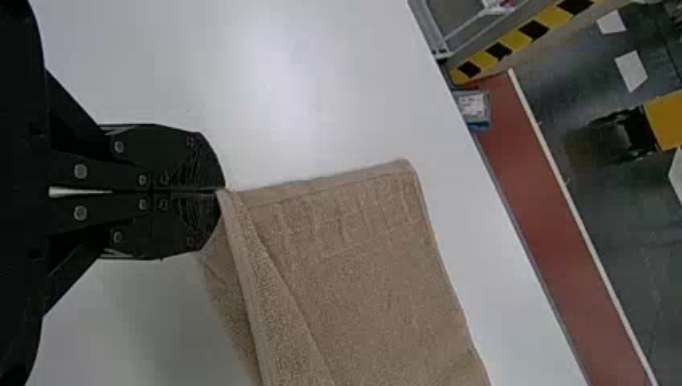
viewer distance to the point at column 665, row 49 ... 320.0 in
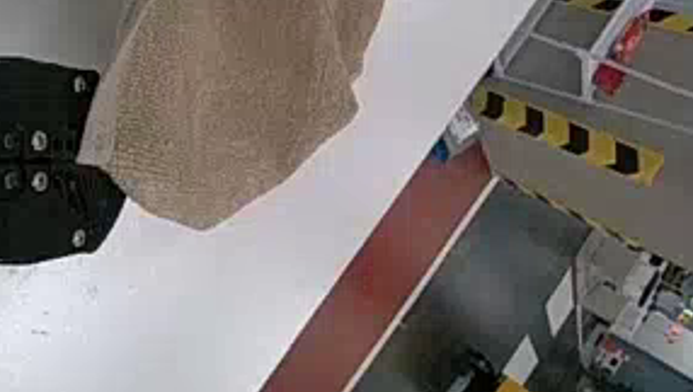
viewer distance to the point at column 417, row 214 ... 102.5 in
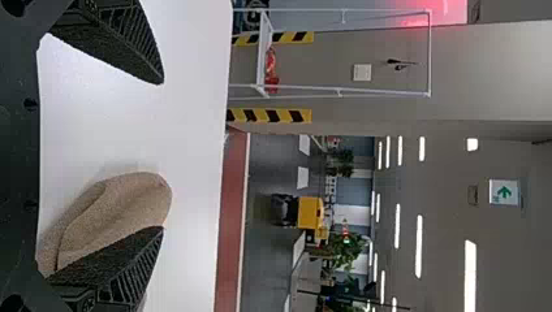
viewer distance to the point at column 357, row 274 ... 474.2 in
